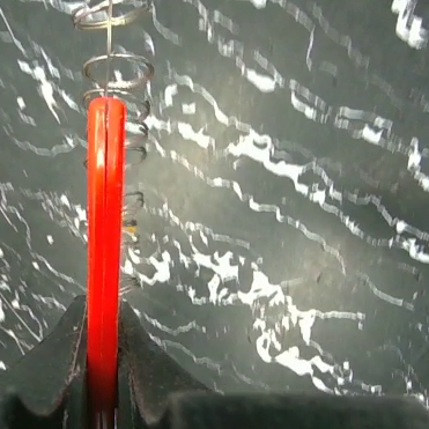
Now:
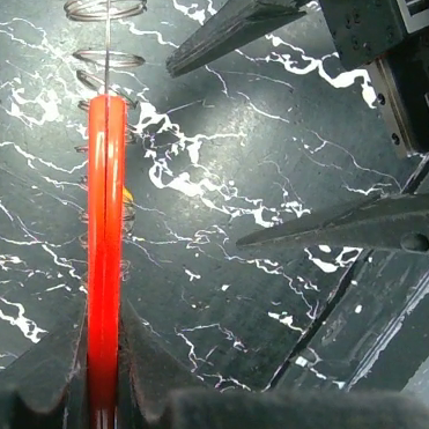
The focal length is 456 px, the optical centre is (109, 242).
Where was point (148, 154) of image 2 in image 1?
[256, 324]
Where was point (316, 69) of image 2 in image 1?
out of view
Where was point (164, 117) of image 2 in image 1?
[276, 289]
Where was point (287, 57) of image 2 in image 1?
[411, 242]
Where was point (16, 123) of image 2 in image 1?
[127, 279]
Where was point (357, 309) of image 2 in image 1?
out of view
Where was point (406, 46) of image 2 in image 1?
out of view
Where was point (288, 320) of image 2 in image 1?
out of view
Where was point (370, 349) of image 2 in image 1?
out of view
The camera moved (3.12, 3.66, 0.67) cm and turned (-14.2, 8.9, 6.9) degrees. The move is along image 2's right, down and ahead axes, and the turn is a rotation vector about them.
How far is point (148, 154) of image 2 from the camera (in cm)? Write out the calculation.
In image 1: (256, 324)
Lens distortion: small
Corrected for the turn = (256, 324) rotated by (14.2, -8.9, -6.9) degrees = (181, 196)
Parallax in y = 196 - 154 = 42 px
Pixels from centre = 196 - 242 = -46 px
Depth = (focal length · move down - pixels from centre · move ahead) / parallax = (456 · 3.66 - (-46) · 0.67) / 42 = (1668.96 - (-30.82)) / 42 = 1699.78 / 42 = 40.5 cm
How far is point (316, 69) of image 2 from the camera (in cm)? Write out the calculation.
In image 1: out of view, so can't triangulate
Depth ≈ 38.5 cm
